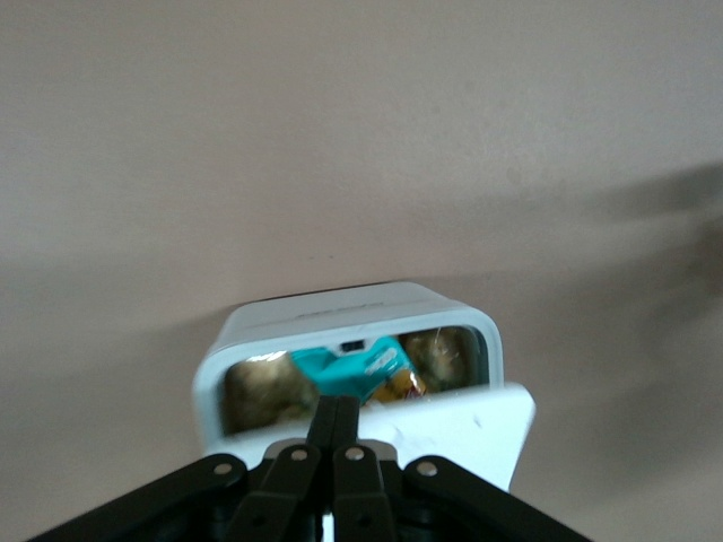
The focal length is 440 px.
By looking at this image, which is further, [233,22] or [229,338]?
[233,22]

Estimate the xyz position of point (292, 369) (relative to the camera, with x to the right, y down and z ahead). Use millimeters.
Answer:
(-35, 44, 207)

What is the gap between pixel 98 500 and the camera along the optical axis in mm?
305

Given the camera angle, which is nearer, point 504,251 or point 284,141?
point 284,141

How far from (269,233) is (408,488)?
0.730ft

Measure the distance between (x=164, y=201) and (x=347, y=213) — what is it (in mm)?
121

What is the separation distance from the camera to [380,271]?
12.56 inches

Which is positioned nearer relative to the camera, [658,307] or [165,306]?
[165,306]

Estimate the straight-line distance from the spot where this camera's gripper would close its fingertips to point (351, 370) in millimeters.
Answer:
48

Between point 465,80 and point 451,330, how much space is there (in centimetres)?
18.9

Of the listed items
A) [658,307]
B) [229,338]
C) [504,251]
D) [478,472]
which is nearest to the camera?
[478,472]

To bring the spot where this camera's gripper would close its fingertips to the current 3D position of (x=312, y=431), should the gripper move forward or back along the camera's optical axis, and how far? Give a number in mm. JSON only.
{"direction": "back", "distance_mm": 30}

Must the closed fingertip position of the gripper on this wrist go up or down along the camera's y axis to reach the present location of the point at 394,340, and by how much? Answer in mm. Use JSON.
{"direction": "up", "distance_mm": 31}

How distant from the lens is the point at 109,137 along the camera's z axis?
0.273 m

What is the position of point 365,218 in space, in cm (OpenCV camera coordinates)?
(0.0, -4.1, 31.1)

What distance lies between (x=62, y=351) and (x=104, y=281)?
0.179ft

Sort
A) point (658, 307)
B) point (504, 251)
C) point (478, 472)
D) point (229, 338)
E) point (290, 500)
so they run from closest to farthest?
1. point (290, 500)
2. point (478, 472)
3. point (229, 338)
4. point (504, 251)
5. point (658, 307)

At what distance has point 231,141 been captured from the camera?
28.7 cm

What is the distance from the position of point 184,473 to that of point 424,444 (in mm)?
103

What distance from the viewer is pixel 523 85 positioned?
0.319 meters

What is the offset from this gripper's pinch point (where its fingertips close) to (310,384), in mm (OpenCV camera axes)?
(-16, -10, 45)

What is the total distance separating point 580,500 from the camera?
0.384 m

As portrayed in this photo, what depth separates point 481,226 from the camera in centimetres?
32.9

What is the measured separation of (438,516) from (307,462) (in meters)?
0.035

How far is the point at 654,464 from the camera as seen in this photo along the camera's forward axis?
0.394m

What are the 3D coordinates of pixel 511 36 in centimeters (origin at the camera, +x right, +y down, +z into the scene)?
(10.5, -17.2, 31.2)

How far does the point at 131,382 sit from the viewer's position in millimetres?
298
